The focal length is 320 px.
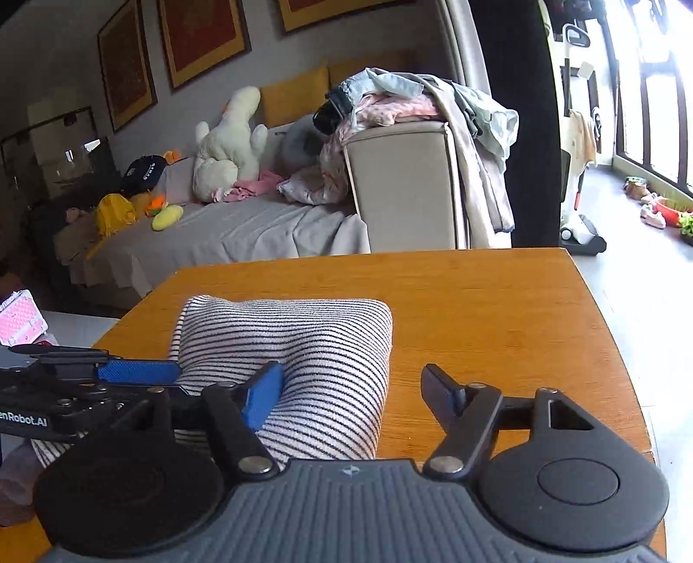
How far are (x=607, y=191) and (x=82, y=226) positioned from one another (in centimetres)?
407.3

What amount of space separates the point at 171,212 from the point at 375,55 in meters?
1.211

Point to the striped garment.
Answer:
(304, 347)

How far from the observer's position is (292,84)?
53.80 inches

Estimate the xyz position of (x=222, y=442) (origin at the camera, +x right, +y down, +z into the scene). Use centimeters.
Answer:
(-2.8, 3.6, 6.2)

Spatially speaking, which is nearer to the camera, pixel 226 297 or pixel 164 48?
pixel 226 297

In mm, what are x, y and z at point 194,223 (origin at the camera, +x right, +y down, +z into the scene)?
(-613, -239, 1199)

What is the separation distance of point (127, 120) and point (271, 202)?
2.008m

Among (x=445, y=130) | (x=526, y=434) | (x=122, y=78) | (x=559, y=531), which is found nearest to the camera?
(x=559, y=531)

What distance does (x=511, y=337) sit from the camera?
0.223m

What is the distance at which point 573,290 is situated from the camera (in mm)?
251

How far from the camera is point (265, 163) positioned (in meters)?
1.367

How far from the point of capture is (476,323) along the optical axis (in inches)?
9.78

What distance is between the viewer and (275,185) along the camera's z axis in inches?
51.32

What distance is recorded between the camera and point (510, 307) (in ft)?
0.833

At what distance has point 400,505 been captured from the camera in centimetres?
4.3

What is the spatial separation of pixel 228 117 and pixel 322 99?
1.518 ft

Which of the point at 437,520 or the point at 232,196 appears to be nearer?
the point at 437,520
